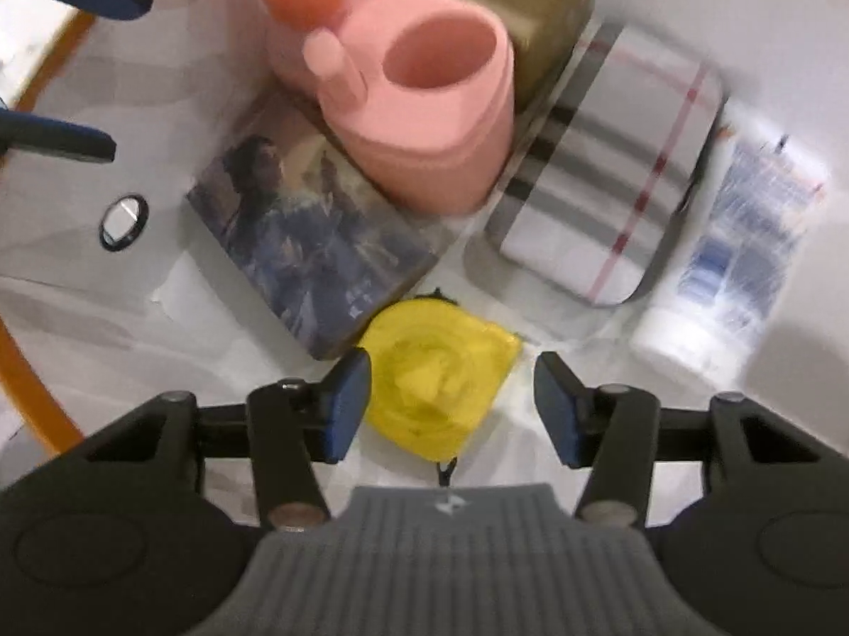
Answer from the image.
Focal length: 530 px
Query: Reading the picture as a north-up map, is the yellow tape measure further north than the white tube?
1: no
2: yes
Result: 1
Query: Imagine arms parked at each side of the frame. Which arm, left or right, would need to stretch more to reach the white tube?
1: left
2: right
Result: 1
Query: Which direction, right or left as seen in the image, should the yellow tape measure be nudged to get it farther from the white tube?
1: right
2: left
Result: 2
